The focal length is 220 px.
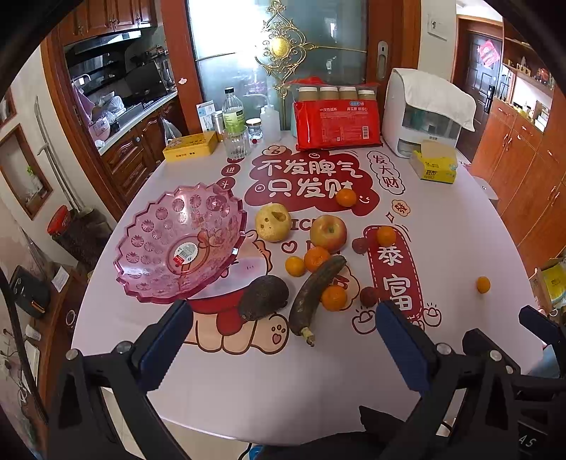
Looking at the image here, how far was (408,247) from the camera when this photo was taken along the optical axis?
39.2cm

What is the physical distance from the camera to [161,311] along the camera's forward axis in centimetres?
33.4

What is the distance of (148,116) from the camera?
133.4 cm

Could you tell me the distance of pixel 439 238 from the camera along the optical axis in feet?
1.304

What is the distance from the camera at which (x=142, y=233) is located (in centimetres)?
39.9

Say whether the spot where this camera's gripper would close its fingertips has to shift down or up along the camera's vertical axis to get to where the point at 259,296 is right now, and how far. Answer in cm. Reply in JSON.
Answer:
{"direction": "down", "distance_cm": 4.5}

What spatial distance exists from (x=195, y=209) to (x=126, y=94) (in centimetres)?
225.8

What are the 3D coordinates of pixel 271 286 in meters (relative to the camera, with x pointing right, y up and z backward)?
(-0.015, -0.067, -0.308)

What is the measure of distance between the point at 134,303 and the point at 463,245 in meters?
0.727

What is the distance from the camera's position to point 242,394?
25.2cm

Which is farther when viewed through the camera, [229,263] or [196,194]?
[196,194]

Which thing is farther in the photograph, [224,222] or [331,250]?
[224,222]

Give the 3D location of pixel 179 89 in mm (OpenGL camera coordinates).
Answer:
(-381, 559, -601)

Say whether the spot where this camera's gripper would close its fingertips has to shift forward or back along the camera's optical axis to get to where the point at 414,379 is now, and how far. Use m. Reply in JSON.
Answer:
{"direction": "back", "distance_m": 0.069}

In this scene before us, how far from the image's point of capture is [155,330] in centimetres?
7.7

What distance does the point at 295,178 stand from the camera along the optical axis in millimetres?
543

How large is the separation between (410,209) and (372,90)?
41.1 centimetres

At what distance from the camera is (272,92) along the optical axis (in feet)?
2.163

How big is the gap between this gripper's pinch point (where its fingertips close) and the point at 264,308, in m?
0.184

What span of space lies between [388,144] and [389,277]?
0.514 meters

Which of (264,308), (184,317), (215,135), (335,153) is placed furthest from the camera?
(215,135)

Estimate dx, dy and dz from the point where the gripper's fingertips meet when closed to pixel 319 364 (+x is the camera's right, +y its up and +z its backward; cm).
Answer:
(5.5, -14.6, -14.5)

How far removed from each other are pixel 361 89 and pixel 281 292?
25.33 inches

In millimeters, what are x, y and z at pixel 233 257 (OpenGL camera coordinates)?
(-71, -26, -317)

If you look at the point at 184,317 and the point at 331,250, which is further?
the point at 331,250

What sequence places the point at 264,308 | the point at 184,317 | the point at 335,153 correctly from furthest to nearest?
the point at 335,153
the point at 264,308
the point at 184,317

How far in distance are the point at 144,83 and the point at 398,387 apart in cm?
265.2
